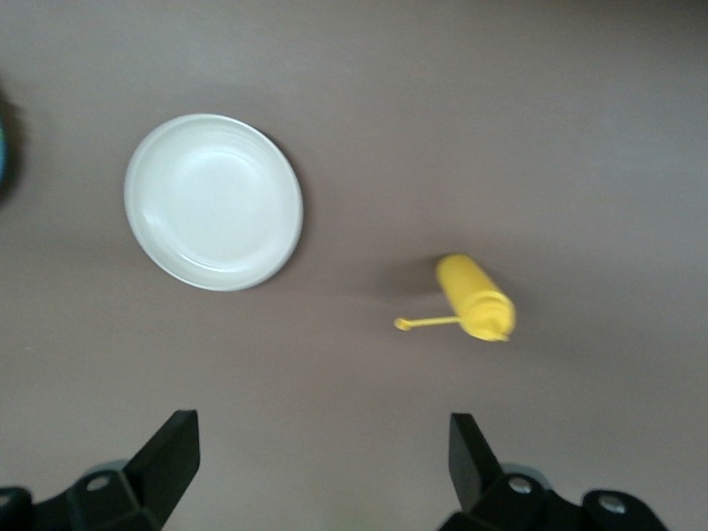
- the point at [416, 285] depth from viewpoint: 0.531 meters
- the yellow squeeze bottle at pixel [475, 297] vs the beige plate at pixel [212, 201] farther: the beige plate
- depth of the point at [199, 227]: 0.510 meters
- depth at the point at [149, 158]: 0.476 meters
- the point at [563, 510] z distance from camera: 0.102 meters
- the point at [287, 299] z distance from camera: 0.540 meters
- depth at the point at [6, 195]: 0.511 meters
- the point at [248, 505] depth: 0.631 meters
